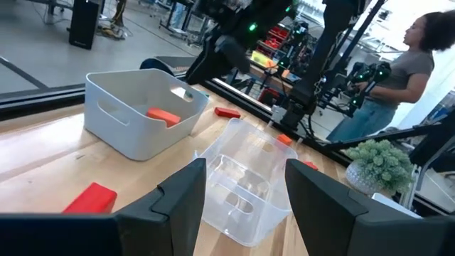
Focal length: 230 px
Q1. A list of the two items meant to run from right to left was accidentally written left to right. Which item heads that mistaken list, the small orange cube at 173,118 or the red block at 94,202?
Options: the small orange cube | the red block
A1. the red block

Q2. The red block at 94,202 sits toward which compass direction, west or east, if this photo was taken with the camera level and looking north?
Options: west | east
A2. west

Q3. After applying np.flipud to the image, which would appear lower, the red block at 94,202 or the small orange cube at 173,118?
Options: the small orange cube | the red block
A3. the small orange cube

